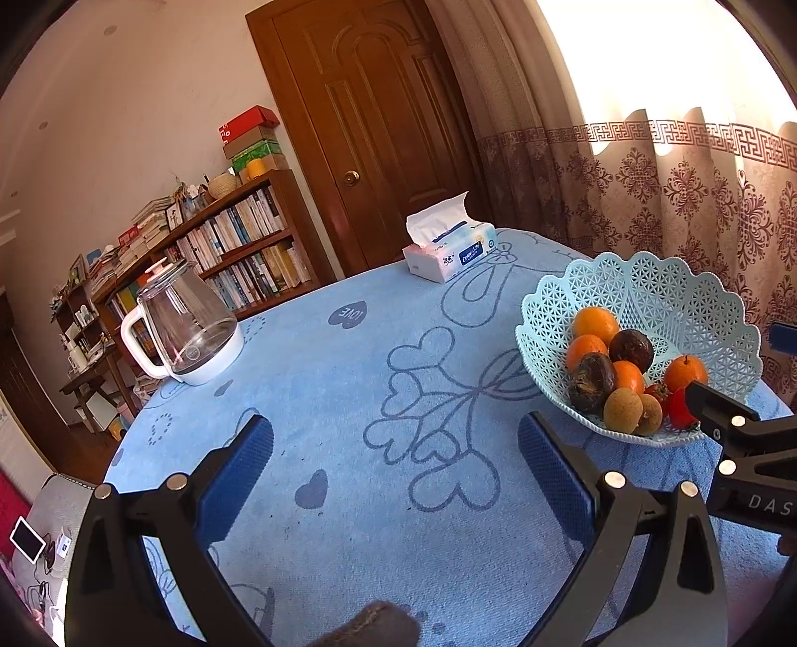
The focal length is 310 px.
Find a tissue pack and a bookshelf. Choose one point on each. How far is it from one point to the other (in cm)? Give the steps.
Tissue pack: pixel (448, 248), depth ≈ 42.3 cm
Bookshelf: pixel (224, 248), depth ≈ 125.2 cm
Offset across the image ≈ 92.3 cm
Depth offset = 125.2 − 42.3 = 82.9 cm
Distance = √(offset across the image² + depth offset²) = √(92.3² + 82.9²) = 124.1 cm
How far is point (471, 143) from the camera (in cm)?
119.1
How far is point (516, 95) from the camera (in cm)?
73.4
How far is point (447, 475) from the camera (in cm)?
19.4
